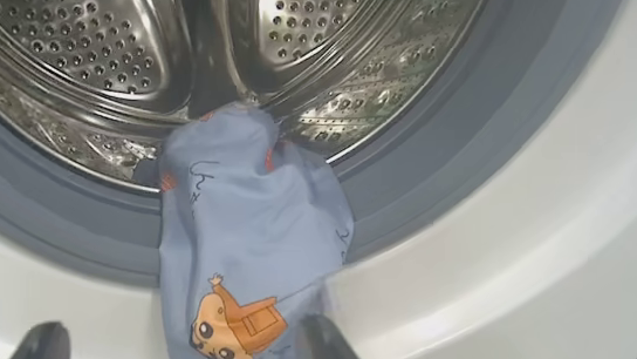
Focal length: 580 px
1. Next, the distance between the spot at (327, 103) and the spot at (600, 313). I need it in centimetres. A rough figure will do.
35
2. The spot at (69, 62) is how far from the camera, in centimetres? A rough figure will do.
59
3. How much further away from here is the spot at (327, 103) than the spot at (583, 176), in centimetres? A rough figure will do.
31
